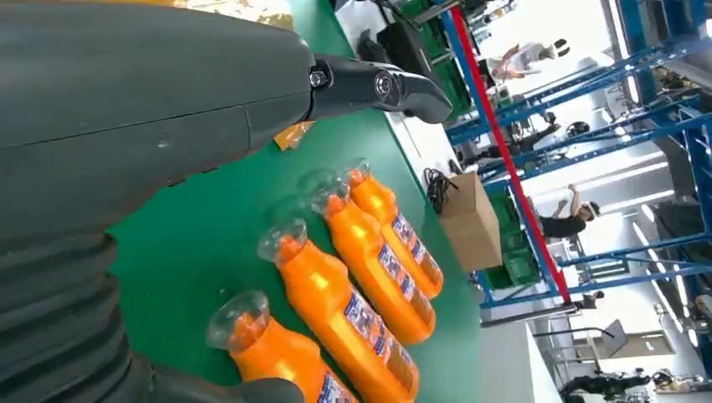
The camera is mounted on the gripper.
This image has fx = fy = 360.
Seen from the camera, the spot at pixel (379,56) lies at a depth of 85.6 cm.
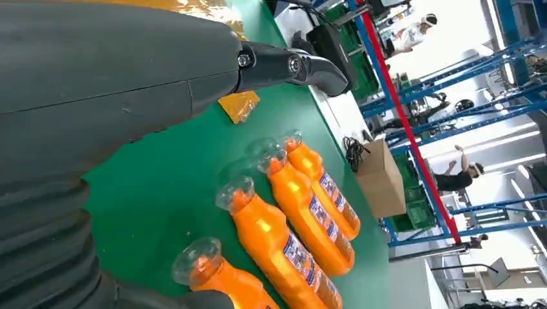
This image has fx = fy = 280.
Seen from the camera, the spot at pixel (111,264) lies at a depth of 24.6 cm.
